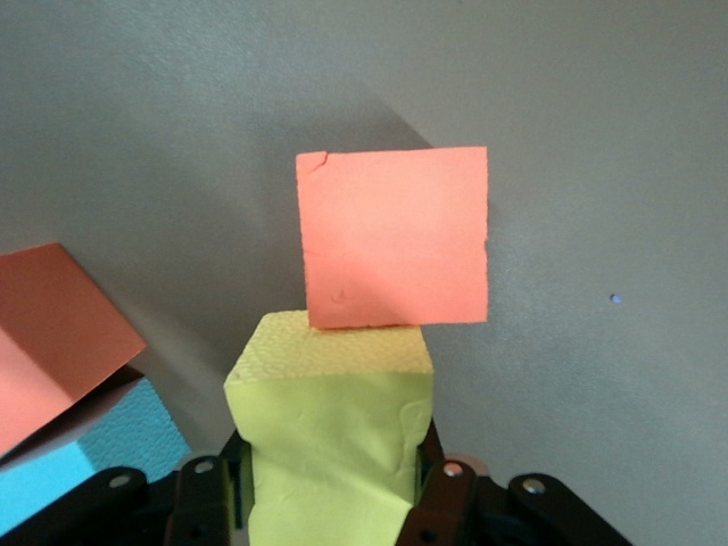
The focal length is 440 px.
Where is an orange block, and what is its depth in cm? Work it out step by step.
Position in the image: (393, 239)
Edges: (302, 241), (487, 234)
Span in the image = √((487 - 302)² + (241 - 234)²) = 185 px
Real span ≈ 6.2 cm
Distance = focal length · real span / span in the image = 440 · 6.2 / 185 = 14.7 cm
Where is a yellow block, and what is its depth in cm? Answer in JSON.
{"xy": [330, 427], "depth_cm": 12.5}
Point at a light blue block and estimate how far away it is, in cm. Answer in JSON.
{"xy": [80, 462], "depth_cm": 16.1}
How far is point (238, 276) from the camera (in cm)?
20.7
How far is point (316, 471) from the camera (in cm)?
12.8
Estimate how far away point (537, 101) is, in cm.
19.6
